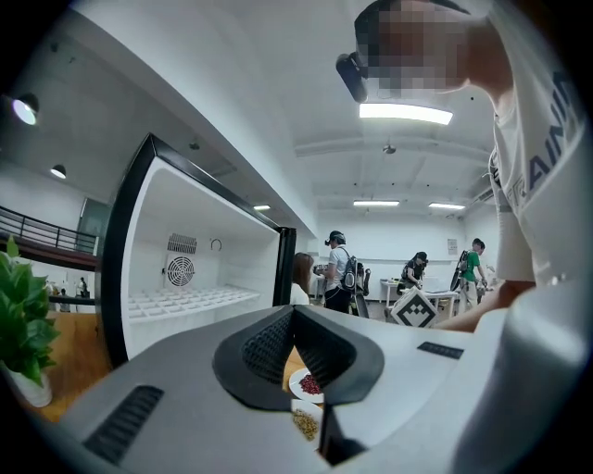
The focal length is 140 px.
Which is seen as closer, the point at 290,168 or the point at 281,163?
the point at 281,163

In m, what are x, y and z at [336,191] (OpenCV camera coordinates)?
(1.329, -1.407, 4.031)

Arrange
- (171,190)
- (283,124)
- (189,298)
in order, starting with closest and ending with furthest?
(171,190)
(189,298)
(283,124)

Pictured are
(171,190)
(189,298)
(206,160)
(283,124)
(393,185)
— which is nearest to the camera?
(171,190)

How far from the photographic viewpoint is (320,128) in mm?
2213

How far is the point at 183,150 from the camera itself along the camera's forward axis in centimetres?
207.5

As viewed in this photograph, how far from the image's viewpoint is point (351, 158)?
2.75 meters

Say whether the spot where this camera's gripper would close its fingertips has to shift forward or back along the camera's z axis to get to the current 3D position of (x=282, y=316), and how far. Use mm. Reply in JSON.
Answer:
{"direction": "back", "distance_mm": 20}

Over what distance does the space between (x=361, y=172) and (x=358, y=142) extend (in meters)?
0.91

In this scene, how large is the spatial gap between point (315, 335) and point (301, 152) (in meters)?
3.26

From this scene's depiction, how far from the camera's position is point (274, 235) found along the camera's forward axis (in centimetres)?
44.4

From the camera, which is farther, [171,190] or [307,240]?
[307,240]

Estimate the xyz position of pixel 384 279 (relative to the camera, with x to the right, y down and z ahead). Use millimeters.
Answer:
(3129, 1426, 4165)

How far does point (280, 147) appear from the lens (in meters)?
2.13

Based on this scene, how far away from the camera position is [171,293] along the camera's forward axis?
0.830 ft

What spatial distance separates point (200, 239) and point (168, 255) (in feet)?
0.38

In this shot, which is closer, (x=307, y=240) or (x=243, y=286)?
(x=243, y=286)

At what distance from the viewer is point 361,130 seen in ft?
6.78

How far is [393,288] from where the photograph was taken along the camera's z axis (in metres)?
3.77

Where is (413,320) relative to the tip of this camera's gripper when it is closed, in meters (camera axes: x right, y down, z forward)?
(0.189, 0.083, 0.056)

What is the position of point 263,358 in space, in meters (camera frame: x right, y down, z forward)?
(-0.018, 0.073, 0.068)

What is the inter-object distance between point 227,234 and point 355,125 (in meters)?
2.88

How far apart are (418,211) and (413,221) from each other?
0.40 metres

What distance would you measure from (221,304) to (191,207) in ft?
0.68

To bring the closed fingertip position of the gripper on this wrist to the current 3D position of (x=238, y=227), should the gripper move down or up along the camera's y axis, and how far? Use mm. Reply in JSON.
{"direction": "up", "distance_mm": 80}

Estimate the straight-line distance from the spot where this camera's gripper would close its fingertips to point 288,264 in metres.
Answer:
0.34

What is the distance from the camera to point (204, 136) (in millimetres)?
1011
